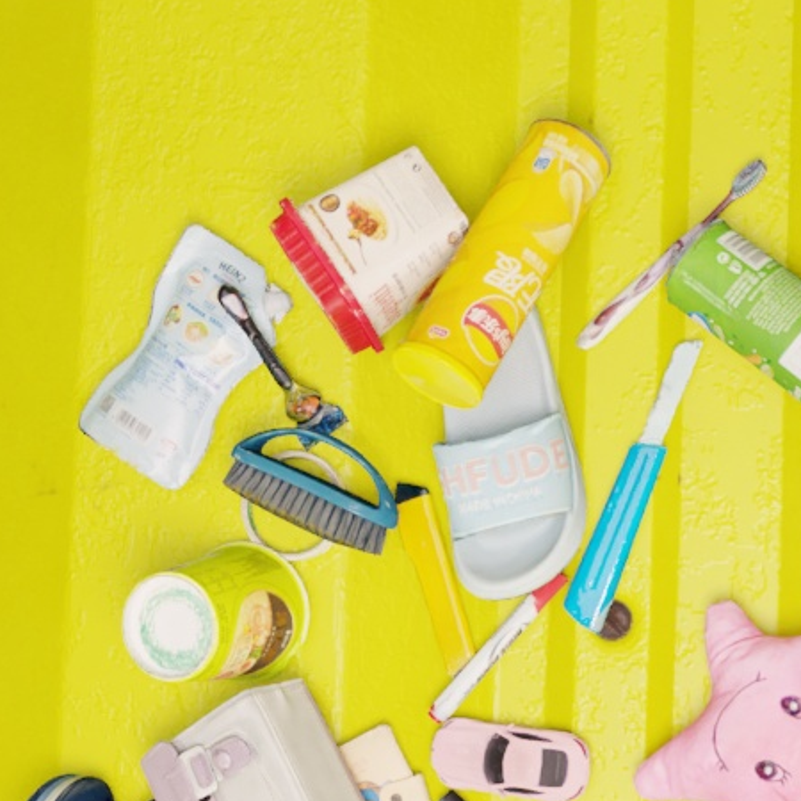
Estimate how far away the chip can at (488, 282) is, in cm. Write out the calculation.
Edges: (576, 126), (424, 396)
Actual span across the line of sight ≈ 22.2 cm
Apparent span = √((576 - 424)² + (396 - 126)²) = 310 px
Focal length ≈ 1630 px
Distance = focal length · actual span / apparent span = 1630 · 22.2 / 310 = 116.7 cm
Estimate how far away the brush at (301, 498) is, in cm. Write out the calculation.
Edges: (236, 444), (396, 524)
Actual span across the line of sight ≈ 13.5 cm
Apparent span = √((396 - 236)² + (524 - 444)²) = 179 px
Distance = focal length · actual span / apparent span = 1630 · 13.5 / 179 = 122.9 cm
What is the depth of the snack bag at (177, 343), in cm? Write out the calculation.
Edges: (246, 255), (126, 464)
Actual span across the line of sight ≈ 19.1 cm
Apparent span = √((246 - 126)² + (464 - 255)²) = 241 px
Distance = focal length · actual span / apparent span = 1630 · 19.1 / 241 = 129.2 cm
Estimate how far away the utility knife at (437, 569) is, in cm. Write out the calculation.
Edges: (403, 483), (466, 661)
Actual span across the line of sight ≈ 14.3 cm
Apparent span = √((466 - 403)² + (661 - 483)²) = 189 px
Distance = focal length · actual span / apparent span = 1630 · 14.3 / 189 = 123.3 cm
